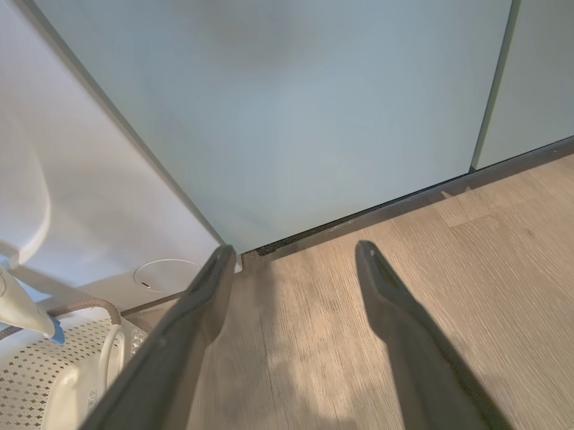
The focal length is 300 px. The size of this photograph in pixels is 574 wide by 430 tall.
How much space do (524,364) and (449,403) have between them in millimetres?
452

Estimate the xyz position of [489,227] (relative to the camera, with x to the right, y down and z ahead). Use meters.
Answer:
(0.355, 0.023, 0.493)

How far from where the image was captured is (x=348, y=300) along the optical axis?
0.486 meters

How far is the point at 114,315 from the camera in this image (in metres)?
0.416

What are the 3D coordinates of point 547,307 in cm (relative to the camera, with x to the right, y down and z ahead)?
(37.7, 13.4, 39.7)

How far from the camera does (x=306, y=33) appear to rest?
0.864 feet

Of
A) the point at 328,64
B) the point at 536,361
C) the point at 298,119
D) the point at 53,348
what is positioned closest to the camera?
the point at 328,64

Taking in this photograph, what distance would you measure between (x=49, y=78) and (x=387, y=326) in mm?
323

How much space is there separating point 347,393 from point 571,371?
0.958ft

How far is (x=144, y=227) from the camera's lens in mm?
405

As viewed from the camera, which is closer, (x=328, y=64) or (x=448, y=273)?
(x=328, y=64)

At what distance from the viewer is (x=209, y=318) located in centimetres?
8.2

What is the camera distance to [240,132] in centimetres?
32.6

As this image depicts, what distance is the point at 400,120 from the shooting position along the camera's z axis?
1.184ft

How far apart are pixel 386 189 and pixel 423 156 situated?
72 millimetres

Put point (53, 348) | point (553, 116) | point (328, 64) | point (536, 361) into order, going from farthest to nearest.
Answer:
point (53, 348) → point (553, 116) → point (536, 361) → point (328, 64)

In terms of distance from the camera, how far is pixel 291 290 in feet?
1.728

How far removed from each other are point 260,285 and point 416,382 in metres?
0.502

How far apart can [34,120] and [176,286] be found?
348mm

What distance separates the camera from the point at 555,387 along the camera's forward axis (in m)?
0.342

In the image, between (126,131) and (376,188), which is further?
(376,188)

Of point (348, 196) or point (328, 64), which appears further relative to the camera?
point (348, 196)

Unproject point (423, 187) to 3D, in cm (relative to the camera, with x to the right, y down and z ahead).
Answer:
(22.6, -4.4, 47.3)
